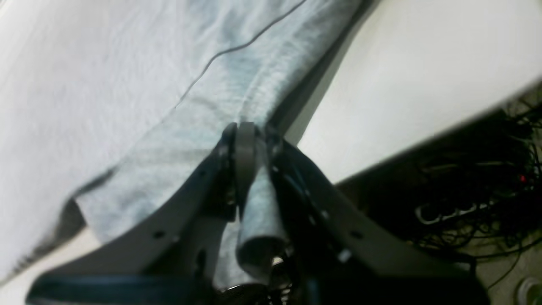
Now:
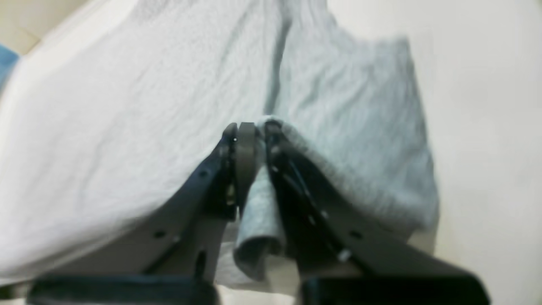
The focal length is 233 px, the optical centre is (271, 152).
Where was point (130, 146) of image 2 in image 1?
[47, 44]
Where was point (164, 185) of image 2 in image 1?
[84, 62]
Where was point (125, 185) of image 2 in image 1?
[46, 80]
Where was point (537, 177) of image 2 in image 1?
out of view
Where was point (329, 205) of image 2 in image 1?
on the gripper
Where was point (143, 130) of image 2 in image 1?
[59, 24]
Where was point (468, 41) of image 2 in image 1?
out of view
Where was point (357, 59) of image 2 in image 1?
out of view
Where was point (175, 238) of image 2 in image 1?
on the gripper
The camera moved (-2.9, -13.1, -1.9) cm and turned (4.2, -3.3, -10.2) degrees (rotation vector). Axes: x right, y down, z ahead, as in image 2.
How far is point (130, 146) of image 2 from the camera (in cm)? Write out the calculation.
Match in image 1: (47, 44)
Lens distortion: small
Corrected for the turn = (47, 44) rotated by (-4.2, 3.3, 10.2) degrees = (97, 35)
Disparity in y = 35 − 146 = -111 px
Pixels from centre = 35 − 152 = -117 px
Depth = (focal length × move down − pixels from centre × move ahead) ÷ disparity = (233 × (-13.1) − (-117) × (-1.9)) ÷ (-111) = (-3052.3 − 222.3) ÷ (-111) = -3274.6 ÷ (-111) = 29.5 cm
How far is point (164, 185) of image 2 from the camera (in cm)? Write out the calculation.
Match in image 1: (84, 62)
Lens distortion: small
Corrected for the turn = (84, 62) rotated by (-4.2, 3.3, 10.2) degrees = (126, 56)
Disparity in y = 56 − 185 = -129 px
Pixels from centre = 56 − 152 = -96 px
Depth = (focal length × move down − pixels from centre × move ahead) ÷ disparity = (233 × (-13.1) − (-96) × (-1.9)) ÷ (-129) = (-3052.3 − 182.4) ÷ (-129) = -3234.7 ÷ (-129) = 25.1 cm
